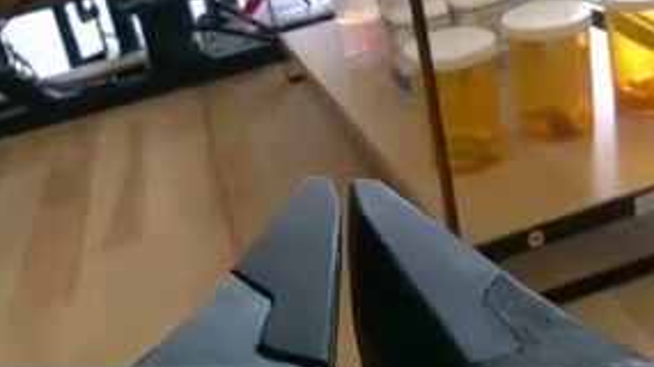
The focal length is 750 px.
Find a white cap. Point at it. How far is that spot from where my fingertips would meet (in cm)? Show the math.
Where the fingertips would meet: at (360, 227), depth ≈ 10.9 cm
White cap: at (542, 19), depth ≈ 36.8 cm
Ahead = object depth - fingertip depth = 36.8 - 10.9 = 25.9 cm
Right of the fingertips ≈ 11.5 cm
Down from the fingertips ≈ -5.8 cm
Distance = √(ahead² + right² + down²) = √(25.9² + 11.5² + (-5.8)²) = 28.9 cm
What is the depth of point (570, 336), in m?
0.063
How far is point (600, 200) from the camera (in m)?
0.325
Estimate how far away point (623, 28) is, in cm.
37.9
